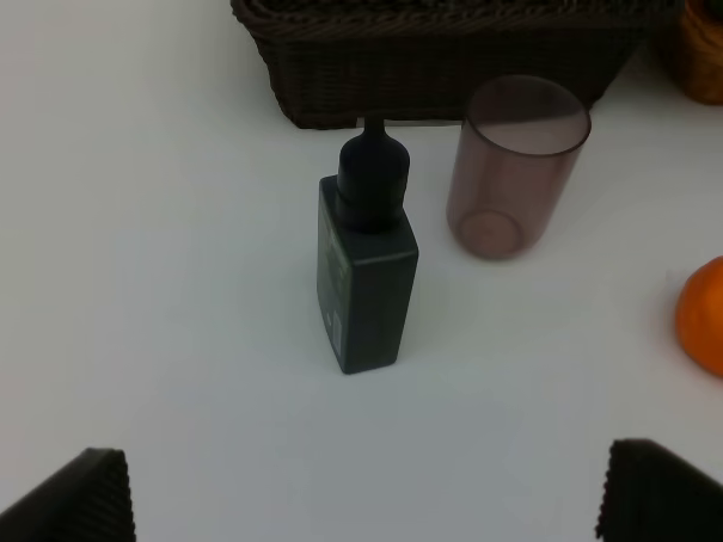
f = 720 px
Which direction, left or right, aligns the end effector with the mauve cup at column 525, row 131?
right
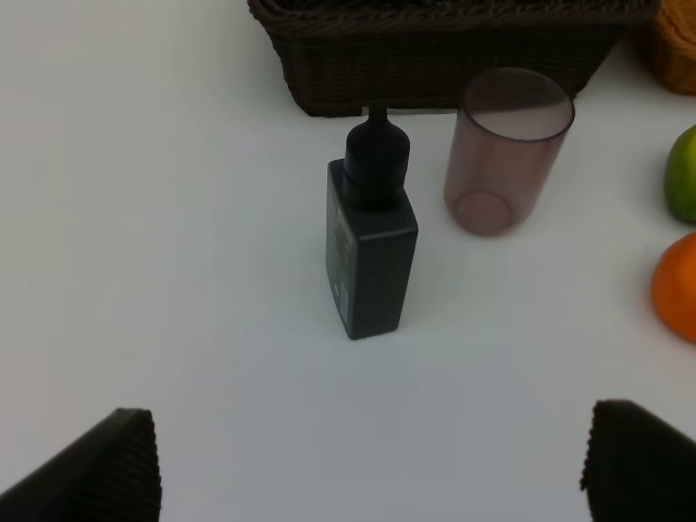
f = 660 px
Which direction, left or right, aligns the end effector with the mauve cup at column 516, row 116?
right
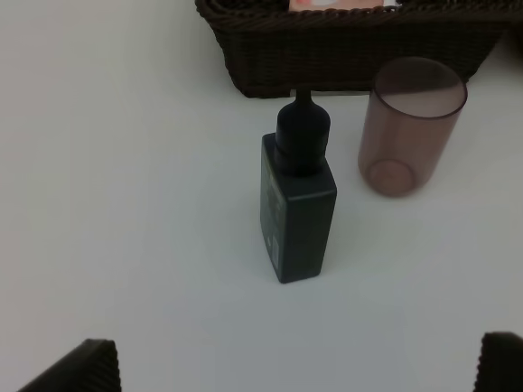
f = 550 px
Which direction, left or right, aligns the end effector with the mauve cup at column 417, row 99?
right
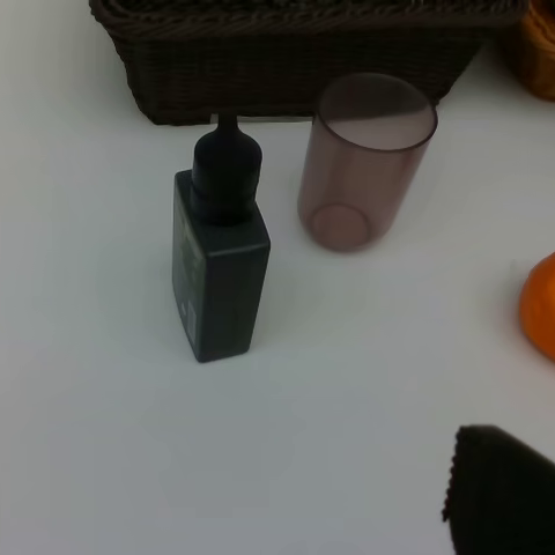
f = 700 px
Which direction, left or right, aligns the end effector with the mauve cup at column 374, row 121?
right
